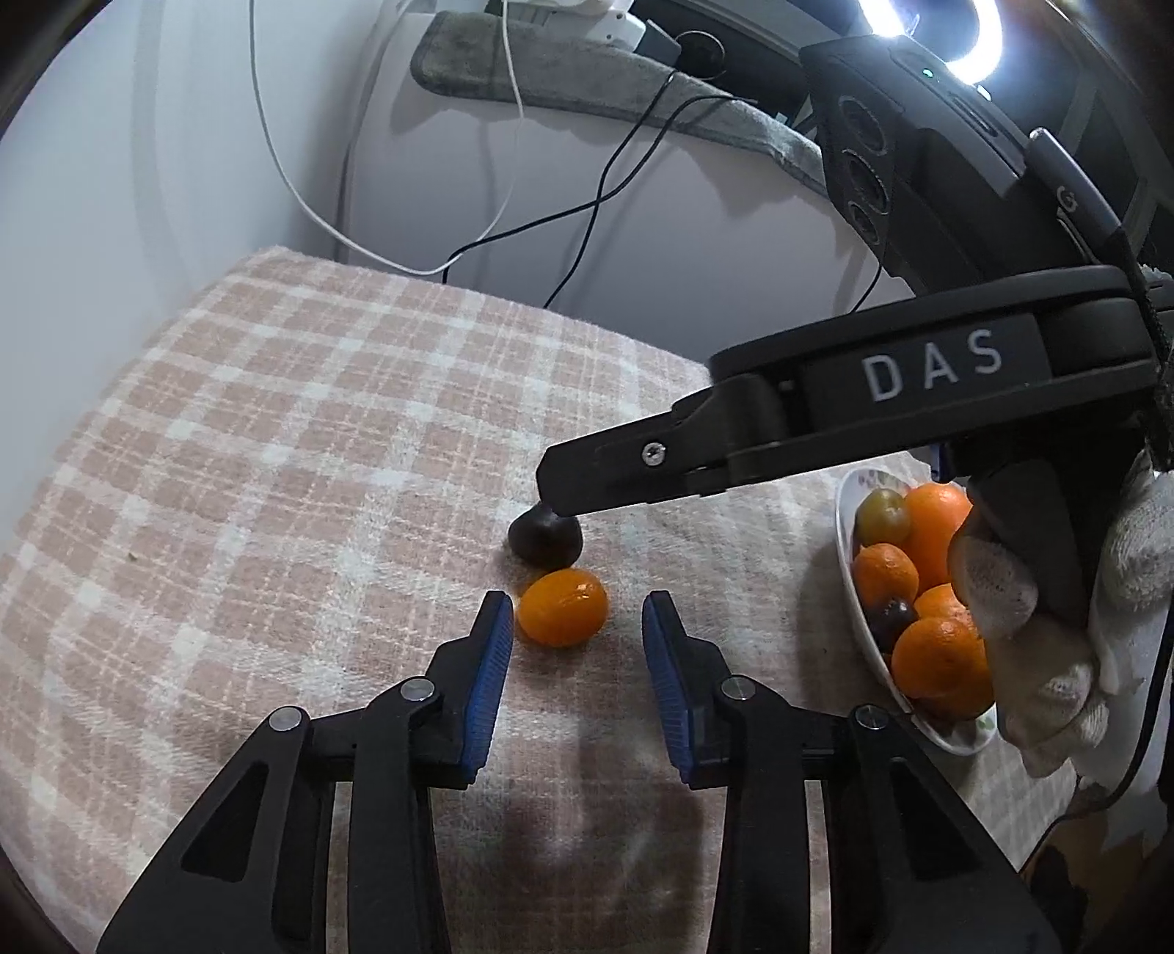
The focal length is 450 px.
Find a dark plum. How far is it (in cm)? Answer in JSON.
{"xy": [547, 541], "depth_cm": 14.8}
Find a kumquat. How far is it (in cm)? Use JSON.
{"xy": [563, 607], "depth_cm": 13.2}
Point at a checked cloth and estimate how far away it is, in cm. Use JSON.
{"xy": [308, 456], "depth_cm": 14.9}
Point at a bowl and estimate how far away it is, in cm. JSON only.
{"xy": [858, 610], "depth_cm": 15.1}
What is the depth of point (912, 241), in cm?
8.0
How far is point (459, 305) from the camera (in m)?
0.242
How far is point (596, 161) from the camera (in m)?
0.319
